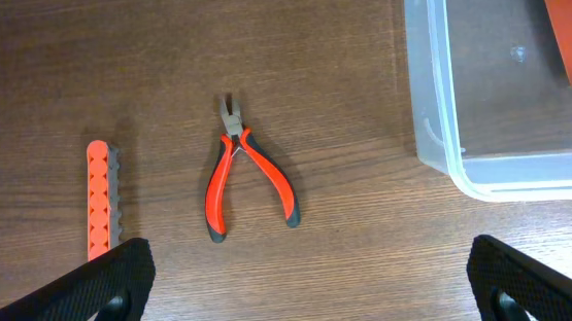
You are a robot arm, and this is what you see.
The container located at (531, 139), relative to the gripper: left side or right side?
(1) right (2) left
1
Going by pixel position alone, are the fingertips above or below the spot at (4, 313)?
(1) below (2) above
2
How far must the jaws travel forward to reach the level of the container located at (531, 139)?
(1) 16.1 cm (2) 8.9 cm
1
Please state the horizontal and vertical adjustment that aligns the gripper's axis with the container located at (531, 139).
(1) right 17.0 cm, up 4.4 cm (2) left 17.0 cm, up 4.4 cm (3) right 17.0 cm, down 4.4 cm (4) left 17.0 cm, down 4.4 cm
3
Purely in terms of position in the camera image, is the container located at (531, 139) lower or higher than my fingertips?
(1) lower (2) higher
2
